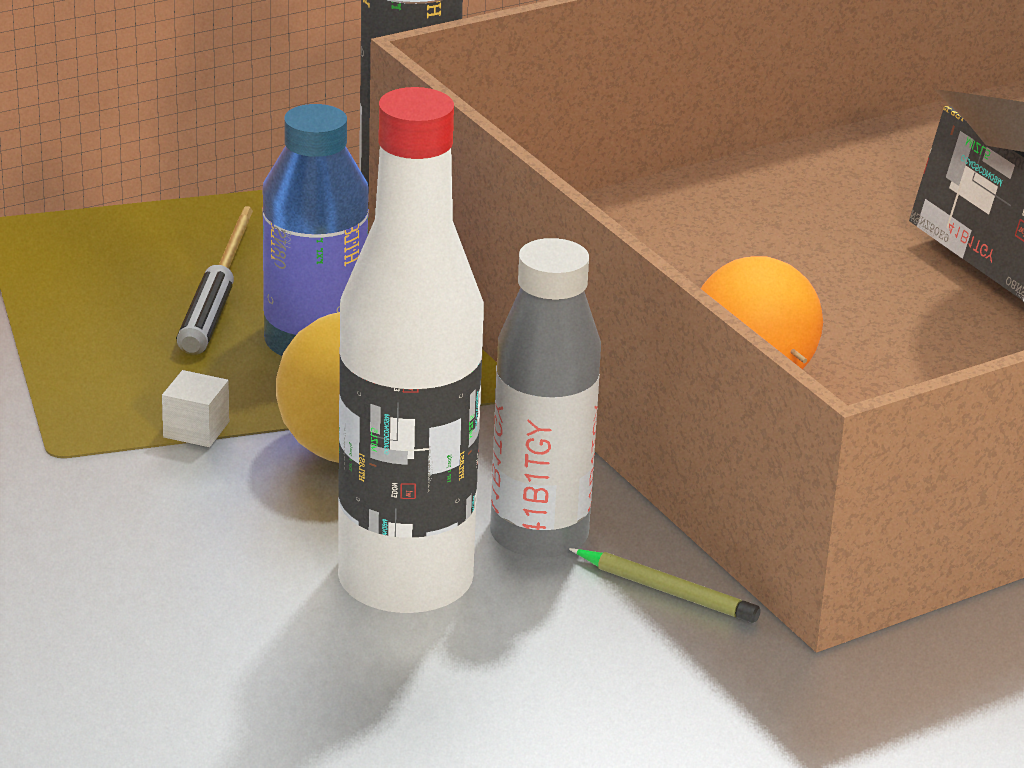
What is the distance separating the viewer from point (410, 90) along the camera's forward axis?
45.00 inches

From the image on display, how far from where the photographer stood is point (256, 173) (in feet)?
6.271

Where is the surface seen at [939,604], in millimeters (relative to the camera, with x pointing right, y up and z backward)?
(188, -97, -1245)

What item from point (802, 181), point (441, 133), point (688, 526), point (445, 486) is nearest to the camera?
point (441, 133)

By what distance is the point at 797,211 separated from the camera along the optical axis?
1.546 metres

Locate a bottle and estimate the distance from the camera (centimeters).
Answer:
(410, 376), 116.6 centimeters

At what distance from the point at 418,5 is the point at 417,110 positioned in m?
0.338

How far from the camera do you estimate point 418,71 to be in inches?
55.44

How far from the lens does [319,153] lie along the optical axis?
1.350m

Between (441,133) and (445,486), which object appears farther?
(445,486)

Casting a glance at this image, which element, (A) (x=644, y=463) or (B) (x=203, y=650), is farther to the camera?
(A) (x=644, y=463)

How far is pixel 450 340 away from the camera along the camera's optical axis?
116.3 centimetres

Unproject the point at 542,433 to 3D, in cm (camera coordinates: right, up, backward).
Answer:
(1.3, -2.2, -123.4)

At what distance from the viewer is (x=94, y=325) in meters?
1.422

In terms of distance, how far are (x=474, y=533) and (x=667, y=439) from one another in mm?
103

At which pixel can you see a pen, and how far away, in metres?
(672,585), 1.244 metres

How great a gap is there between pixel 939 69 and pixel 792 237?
198 millimetres

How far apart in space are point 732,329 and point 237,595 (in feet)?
0.803

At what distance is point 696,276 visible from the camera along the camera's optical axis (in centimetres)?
148.1
